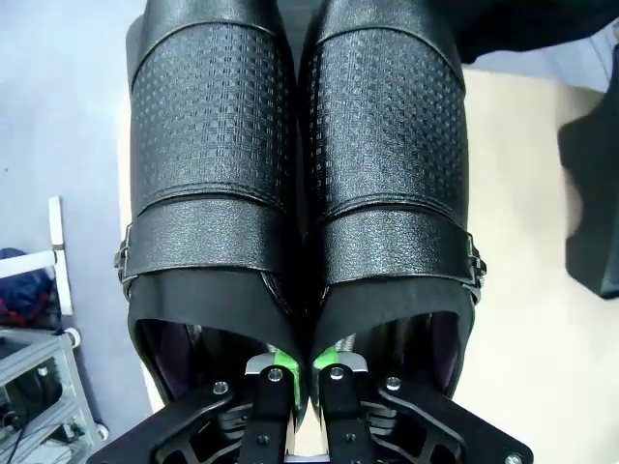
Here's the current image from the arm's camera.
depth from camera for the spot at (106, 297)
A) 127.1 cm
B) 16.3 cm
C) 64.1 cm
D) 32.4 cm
A) 127.1 cm
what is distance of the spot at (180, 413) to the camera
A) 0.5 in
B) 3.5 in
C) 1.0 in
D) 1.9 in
B) 3.5 in
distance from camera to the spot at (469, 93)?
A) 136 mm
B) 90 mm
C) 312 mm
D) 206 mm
C) 312 mm
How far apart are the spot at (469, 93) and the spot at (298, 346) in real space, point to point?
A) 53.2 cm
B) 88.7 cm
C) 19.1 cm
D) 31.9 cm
D) 31.9 cm
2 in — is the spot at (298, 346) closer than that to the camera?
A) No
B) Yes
A) No
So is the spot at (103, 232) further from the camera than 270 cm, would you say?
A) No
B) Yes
A) No
